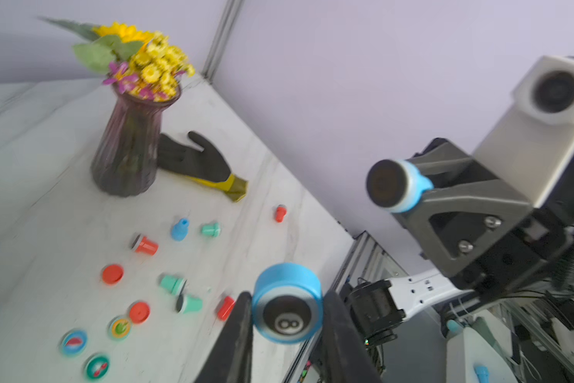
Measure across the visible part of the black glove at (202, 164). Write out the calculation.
Physical span ~ 9.8 cm
Edge pixels: (195, 181), (212, 144)
Span in pixels = sqrt((212 - 195)**2 + (181 - 144)**2) = 41 px
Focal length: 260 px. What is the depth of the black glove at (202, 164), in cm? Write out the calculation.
Distance from the camera = focal length * physical span / span in pixels = 260 * 9.8 / 41 = 62.1 cm
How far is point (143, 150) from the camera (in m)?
0.429
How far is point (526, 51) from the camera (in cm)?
50.7
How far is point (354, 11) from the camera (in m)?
0.642
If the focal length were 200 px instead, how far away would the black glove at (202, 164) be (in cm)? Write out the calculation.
Distance from the camera = focal length * physical span / span in pixels = 200 * 9.8 / 41 = 47.8 cm
